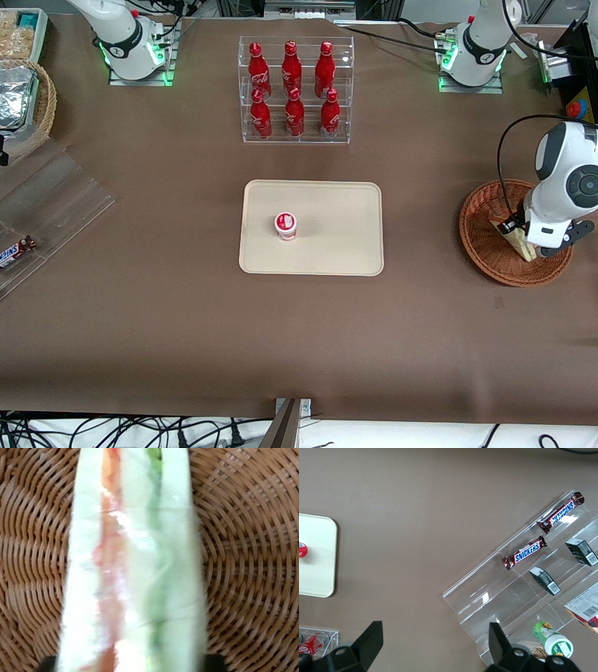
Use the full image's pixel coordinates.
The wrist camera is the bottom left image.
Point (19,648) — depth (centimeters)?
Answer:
Approximately 27.3 cm
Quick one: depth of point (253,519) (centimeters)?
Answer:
Approximately 21.3 cm
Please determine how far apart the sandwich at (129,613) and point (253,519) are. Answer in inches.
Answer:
Approximately 3.9 in
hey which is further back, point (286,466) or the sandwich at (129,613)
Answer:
Point (286,466)
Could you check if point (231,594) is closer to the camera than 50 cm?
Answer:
Yes
